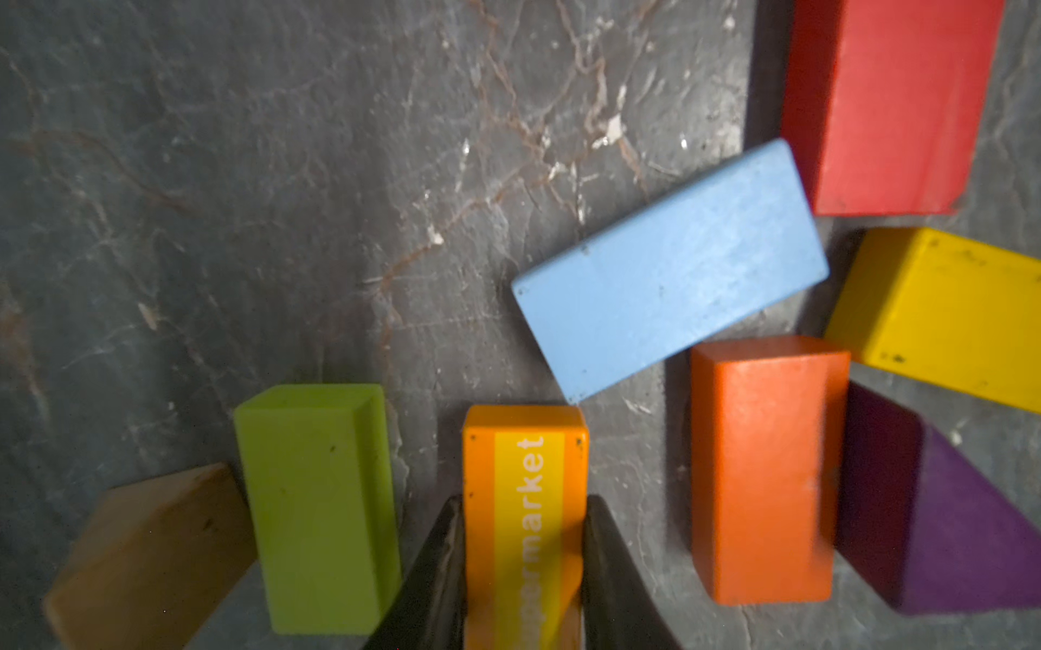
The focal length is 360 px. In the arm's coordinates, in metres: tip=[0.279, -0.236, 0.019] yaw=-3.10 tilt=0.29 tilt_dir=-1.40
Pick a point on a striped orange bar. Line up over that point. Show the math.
Striped orange bar: at (526, 459)
Going straight down, the gripper lands at: (525, 520)
Error right in the picture ≈ 0.001 m
Error up in the picture ≈ 0.022 m
Picture right, in the arm's axes = (cos(yaw), sin(yaw)) = (cos(-3.10), sin(-3.10)) = (-0.999, -0.042)
Picture up, in the arm's axes = (-sin(yaw), cos(yaw)) = (0.042, -0.999)
Move = error right · picture right + error up · picture up = 0.001 · (-0.999, -0.042) + 0.022 · (0.042, -0.999) = (0.000, -0.022) m
Target = tip + move = (0.279, -0.236) + (0.000, -0.022) = (0.279, -0.258) m
Distance to move = √(0.000² + (-0.022)²) = 0.022 m
Lined up before moving (within 0.02 m)? 0.022 ≥ 0.02, so no
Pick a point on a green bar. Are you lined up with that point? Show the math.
Green bar: at (309, 429)
Going straight down, the gripper lands at: (525, 520)
Error right in the picture ≈ -0.050 m
Error up in the picture ≈ 0.026 m
Picture right, in the arm's axes = (cos(yaw), sin(yaw)) = (cos(-3.10), sin(-3.10)) = (-0.999, -0.042)
Picture up, in the arm's axes = (-sin(yaw), cos(yaw)) = (0.042, -0.999)
Move = error right · picture right + error up · picture up = -0.050 · (-0.999, -0.042) + 0.026 · (0.042, -0.999) = (0.051, -0.024) m
Target = tip + move = (0.279, -0.236) + (0.051, -0.024) = (0.330, -0.260) m
Distance to move = √(0.051² + (-0.024)²) = 0.056 m
Lined up (within 0.02 m)? 0.056 ≥ 0.02, so no
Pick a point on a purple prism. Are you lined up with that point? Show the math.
Purple prism: at (934, 538)
Going straight down, the gripper lands at: (525, 520)
Error right in the picture ≈ 0.081 m
Error up in the picture ≈ 0.013 m (measured parallel to the ground, though from here the point appears below the landing spot)
Picture right, in the arm's axes = (cos(yaw), sin(yaw)) = (cos(-3.10), sin(-3.10)) = (-0.999, -0.042)
Picture up, in the arm's axes = (-sin(yaw), cos(yaw)) = (0.042, -0.999)
Move = error right · picture right + error up · picture up = 0.081 · (-0.999, -0.042) + 0.013 · (0.042, -0.999) = (-0.080, -0.016) m
Target = tip + move = (0.279, -0.236) + (-0.080, -0.016) = (0.199, -0.252) m
Distance to move = √((-0.080)² + (-0.016)²) = 0.082 m
Lined up (within 0.02 m)? 0.082 ≥ 0.02, so no
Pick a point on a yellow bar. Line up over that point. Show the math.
Yellow bar: at (938, 310)
Going straight down, the gripper lands at: (525, 520)
Error right in the picture ≈ 0.086 m
Error up in the picture ≈ 0.053 m
Picture right, in the arm's axes = (cos(yaw), sin(yaw)) = (cos(-3.10), sin(-3.10)) = (-0.999, -0.042)
Picture up, in the arm's axes = (-sin(yaw), cos(yaw)) = (0.042, -0.999)
Move = error right · picture right + error up · picture up = 0.086 · (-0.999, -0.042) + 0.053 · (0.042, -0.999) = (-0.084, -0.057) m
Target = tip + move = (0.279, -0.236) + (-0.084, -0.057) = (0.195, -0.293) m
Distance to move = √((-0.084)² + (-0.057)²) = 0.102 m
Lined up before moving (within 0.02 m)? 0.102 ≥ 0.02, so no
